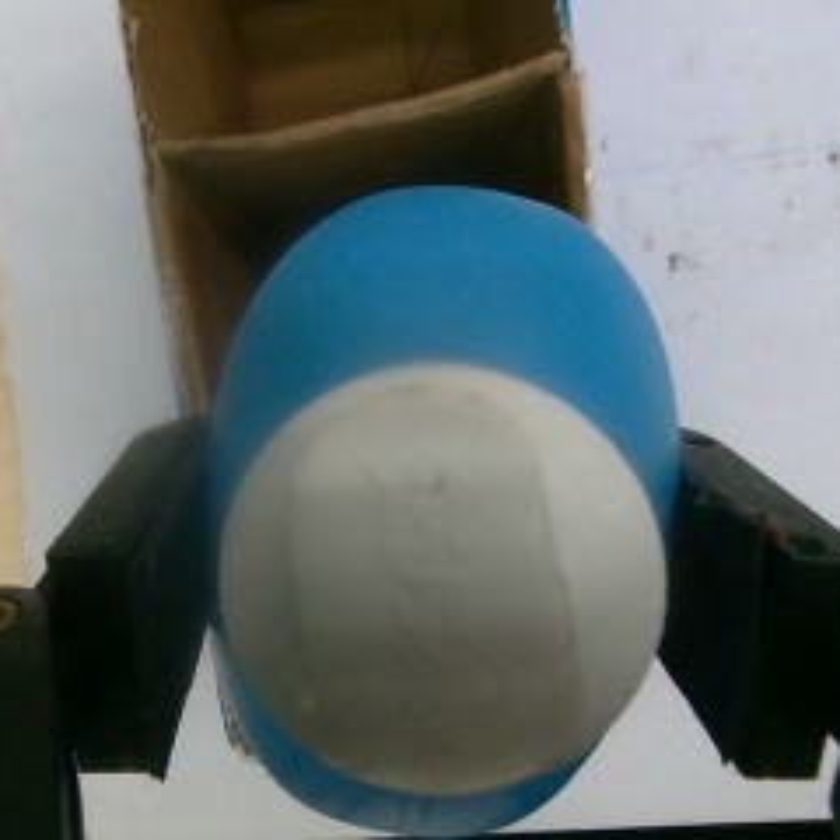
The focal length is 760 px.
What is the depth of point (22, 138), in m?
0.354
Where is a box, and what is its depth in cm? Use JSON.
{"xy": [253, 61], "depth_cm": 32.8}
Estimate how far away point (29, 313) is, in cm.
36.2
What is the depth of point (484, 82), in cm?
16.9
